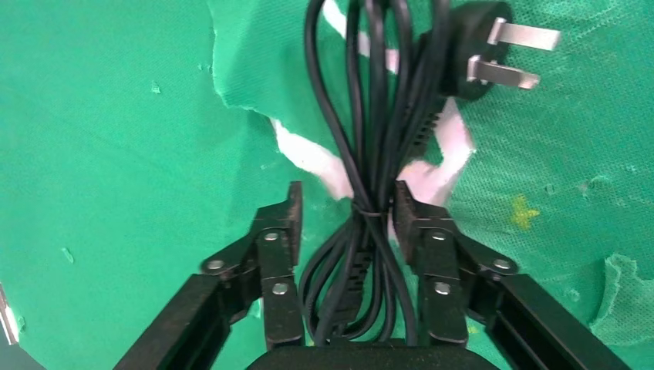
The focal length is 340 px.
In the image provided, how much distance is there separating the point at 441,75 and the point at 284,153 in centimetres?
9.9

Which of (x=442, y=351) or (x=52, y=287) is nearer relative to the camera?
(x=442, y=351)

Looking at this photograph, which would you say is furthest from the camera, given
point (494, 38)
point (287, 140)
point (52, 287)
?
point (52, 287)

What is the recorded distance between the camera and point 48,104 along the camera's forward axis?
257mm

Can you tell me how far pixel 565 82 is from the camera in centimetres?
12.7

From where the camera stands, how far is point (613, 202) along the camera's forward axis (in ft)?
0.423

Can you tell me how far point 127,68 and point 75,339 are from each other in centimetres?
28.3

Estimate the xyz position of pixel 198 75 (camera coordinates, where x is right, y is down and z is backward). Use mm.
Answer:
(-80, -70, -206)

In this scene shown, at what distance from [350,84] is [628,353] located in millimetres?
159

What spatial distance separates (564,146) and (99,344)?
40.5 cm

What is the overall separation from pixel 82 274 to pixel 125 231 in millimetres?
82

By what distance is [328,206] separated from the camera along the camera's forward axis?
19.0cm

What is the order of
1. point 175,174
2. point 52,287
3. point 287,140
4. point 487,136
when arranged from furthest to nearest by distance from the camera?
point 52,287, point 175,174, point 287,140, point 487,136

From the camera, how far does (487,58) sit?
0.118 meters

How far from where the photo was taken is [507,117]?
5.38 inches

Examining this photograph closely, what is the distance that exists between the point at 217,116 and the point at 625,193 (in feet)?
0.673

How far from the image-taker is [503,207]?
0.143m

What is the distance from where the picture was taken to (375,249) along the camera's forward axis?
6.32 inches

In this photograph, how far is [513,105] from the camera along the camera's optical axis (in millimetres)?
135

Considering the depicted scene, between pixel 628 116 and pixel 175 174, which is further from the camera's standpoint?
pixel 175 174

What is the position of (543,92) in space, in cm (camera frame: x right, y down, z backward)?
(8.5, -3.8, -13.1)

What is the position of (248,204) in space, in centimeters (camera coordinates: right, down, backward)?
(-5.1, 1.0, -21.8)

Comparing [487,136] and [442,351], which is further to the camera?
[487,136]
